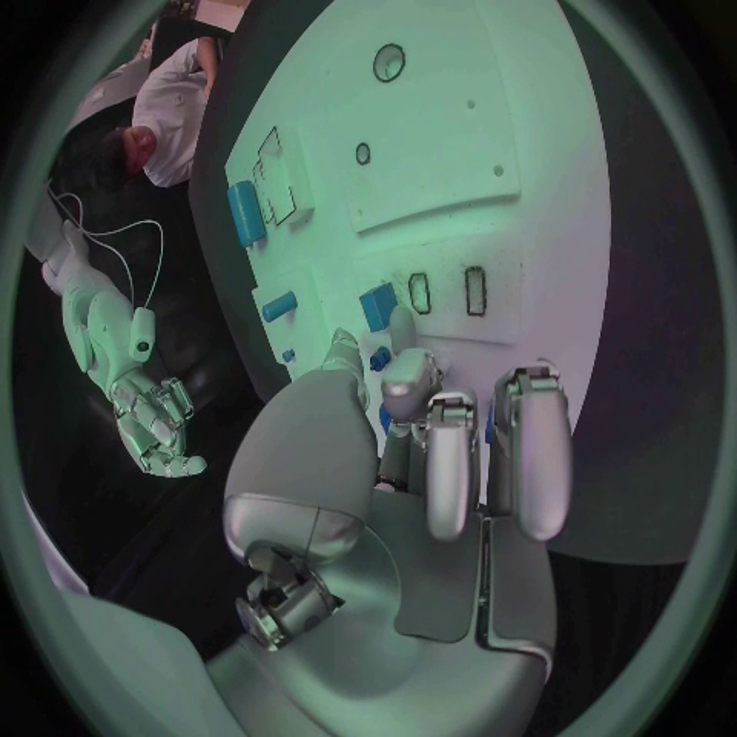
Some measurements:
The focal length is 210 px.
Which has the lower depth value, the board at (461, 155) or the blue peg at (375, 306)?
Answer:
the board
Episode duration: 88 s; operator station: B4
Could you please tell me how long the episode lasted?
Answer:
88 s
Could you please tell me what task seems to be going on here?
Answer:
Fitting blue pieces into matching holes
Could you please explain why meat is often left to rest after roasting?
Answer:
Resting lets the juices settle back through the meat so it stays moist when carved.
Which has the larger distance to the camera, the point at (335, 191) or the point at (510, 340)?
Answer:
the point at (335, 191)
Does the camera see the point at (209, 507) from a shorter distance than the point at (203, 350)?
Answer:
yes
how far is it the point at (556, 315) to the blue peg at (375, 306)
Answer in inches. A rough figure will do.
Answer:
approximately 4 in
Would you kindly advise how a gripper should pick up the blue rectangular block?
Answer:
Gently, by two opposite flat sides
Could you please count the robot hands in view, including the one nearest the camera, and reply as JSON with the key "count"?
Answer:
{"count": 2}
